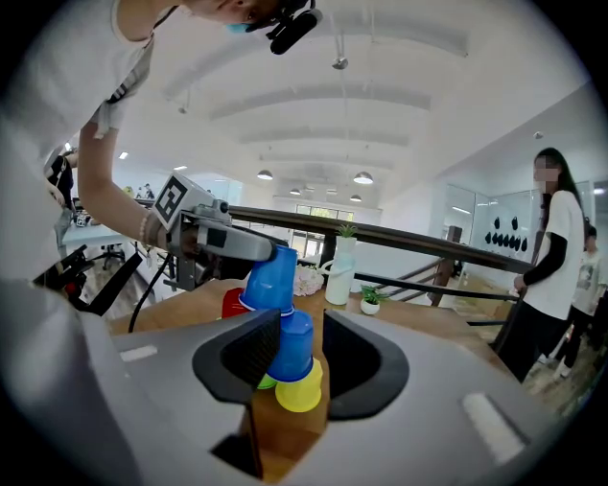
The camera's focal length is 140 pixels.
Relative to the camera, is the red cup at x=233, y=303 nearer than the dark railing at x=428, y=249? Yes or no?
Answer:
Yes
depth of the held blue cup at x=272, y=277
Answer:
15.4 cm
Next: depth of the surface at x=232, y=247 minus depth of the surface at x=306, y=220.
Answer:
-51.4 cm
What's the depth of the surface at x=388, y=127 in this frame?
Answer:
263.3 cm
